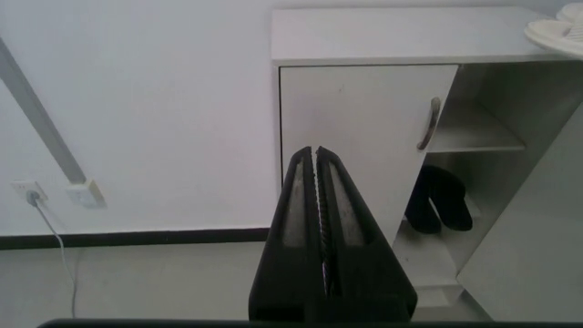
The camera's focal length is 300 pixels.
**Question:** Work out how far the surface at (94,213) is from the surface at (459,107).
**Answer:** Approximately 1015 mm.

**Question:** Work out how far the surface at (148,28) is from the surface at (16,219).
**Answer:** Approximately 755 mm.

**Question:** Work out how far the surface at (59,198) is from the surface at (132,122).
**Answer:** Approximately 370 mm.

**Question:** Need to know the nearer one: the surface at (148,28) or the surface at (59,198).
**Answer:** The surface at (148,28).

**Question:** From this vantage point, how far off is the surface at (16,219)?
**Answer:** Approximately 884 mm.

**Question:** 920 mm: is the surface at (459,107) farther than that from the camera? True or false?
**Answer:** False.

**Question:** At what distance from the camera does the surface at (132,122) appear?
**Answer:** Approximately 691 mm.

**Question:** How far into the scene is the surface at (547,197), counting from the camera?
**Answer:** Approximately 508 mm.

